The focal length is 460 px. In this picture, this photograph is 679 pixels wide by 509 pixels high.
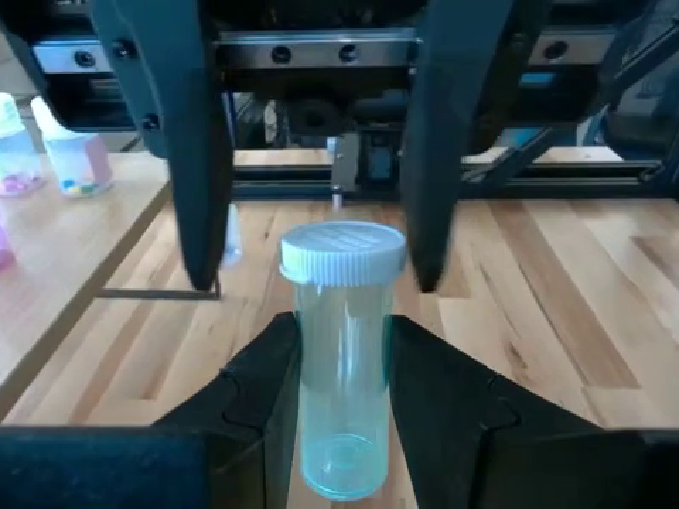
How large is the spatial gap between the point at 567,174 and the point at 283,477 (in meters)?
0.634

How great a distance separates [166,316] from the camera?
0.408 metres

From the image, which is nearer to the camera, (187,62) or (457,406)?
(457,406)

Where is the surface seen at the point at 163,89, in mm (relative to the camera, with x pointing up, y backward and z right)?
(37, -101, -40)

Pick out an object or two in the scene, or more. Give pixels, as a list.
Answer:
- clear medicine bottle (340, 382)

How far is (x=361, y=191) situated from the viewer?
0.576 m

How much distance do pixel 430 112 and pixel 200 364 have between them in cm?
31.2

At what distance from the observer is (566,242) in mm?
503

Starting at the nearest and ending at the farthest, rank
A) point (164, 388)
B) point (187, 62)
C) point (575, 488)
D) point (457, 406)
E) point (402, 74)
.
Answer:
point (575, 488) → point (457, 406) → point (187, 62) → point (402, 74) → point (164, 388)

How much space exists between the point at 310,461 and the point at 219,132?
82 mm

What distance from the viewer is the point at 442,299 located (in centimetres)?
42.7

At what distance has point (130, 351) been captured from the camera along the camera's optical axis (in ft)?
1.220

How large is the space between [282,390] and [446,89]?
0.075 meters

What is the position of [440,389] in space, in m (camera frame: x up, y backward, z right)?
(-0.022, -0.075, 0.016)

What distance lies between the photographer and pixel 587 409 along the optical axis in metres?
0.325

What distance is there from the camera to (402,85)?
0.399 ft

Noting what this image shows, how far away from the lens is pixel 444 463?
7.4cm

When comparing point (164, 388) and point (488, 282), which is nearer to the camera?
point (164, 388)
